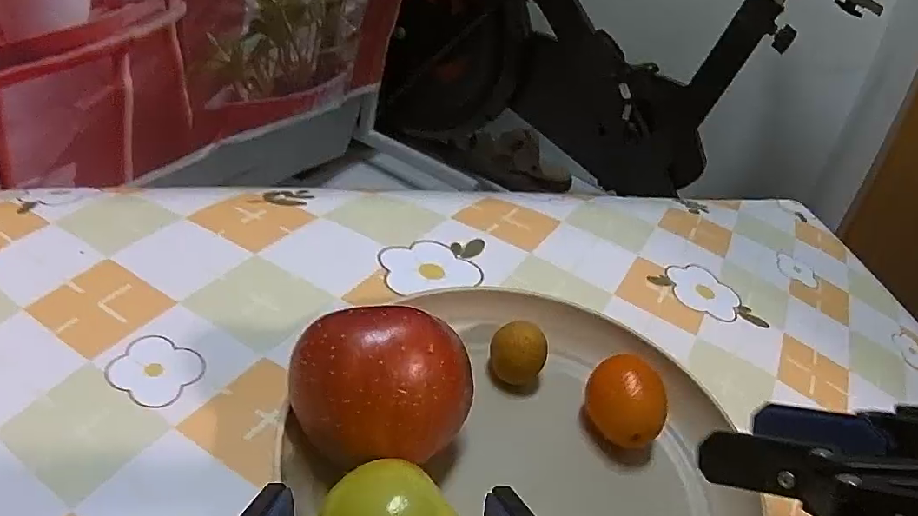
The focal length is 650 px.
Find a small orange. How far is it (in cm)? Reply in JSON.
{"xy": [627, 400], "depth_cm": 26.1}
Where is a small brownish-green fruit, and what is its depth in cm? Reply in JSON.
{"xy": [518, 353], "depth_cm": 28.1}
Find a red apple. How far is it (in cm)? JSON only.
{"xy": [379, 387], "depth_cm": 20.8}
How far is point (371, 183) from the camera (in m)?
1.34
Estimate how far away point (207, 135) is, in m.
0.96
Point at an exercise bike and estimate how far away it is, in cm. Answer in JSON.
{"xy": [617, 64], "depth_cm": 97.3}
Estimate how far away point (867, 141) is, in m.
1.05
